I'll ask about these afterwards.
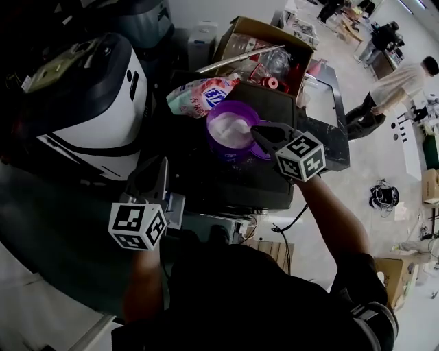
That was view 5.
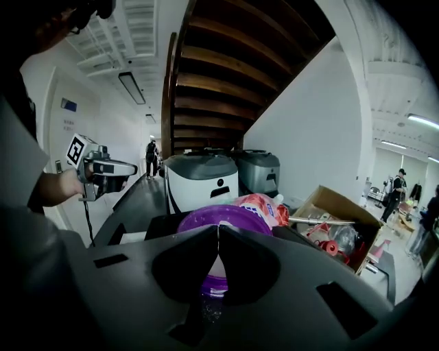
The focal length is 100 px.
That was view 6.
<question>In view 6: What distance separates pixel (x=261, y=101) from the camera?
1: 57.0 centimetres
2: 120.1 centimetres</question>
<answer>2: 120.1 centimetres</answer>
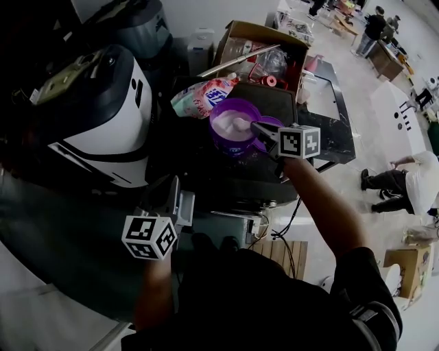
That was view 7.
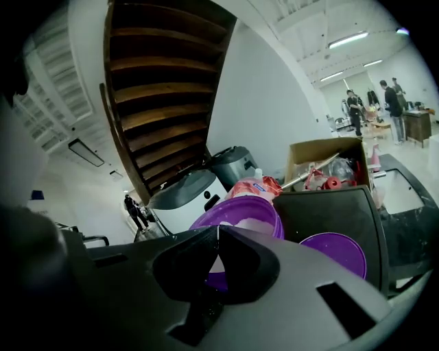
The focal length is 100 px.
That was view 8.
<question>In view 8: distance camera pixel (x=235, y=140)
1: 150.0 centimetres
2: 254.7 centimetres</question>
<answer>1: 150.0 centimetres</answer>
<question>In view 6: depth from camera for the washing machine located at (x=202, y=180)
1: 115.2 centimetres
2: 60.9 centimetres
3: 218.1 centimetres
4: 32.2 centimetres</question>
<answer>2: 60.9 centimetres</answer>
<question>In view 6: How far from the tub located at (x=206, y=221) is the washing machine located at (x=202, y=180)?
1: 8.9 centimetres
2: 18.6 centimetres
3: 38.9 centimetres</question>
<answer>3: 38.9 centimetres</answer>
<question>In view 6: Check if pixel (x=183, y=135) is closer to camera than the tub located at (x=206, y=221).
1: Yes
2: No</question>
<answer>2: No</answer>
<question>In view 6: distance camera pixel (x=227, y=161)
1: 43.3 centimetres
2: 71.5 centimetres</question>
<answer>2: 71.5 centimetres</answer>
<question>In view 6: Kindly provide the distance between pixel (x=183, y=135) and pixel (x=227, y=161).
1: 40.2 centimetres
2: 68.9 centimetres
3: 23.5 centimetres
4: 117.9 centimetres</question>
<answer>4: 117.9 centimetres</answer>
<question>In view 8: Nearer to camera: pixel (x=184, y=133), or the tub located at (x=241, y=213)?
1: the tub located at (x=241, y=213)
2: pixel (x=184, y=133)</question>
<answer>1: the tub located at (x=241, y=213)</answer>
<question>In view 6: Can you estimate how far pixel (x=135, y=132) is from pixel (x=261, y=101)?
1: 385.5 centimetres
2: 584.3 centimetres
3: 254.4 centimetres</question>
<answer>1: 385.5 centimetres</answer>
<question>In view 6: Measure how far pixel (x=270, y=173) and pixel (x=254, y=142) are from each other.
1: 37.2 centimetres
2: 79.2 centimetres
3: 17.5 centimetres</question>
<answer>2: 79.2 centimetres</answer>
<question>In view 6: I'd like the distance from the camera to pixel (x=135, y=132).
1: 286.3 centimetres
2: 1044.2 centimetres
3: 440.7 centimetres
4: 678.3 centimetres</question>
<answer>1: 286.3 centimetres</answer>
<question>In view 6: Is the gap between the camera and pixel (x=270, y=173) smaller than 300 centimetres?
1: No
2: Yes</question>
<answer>2: Yes</answer>
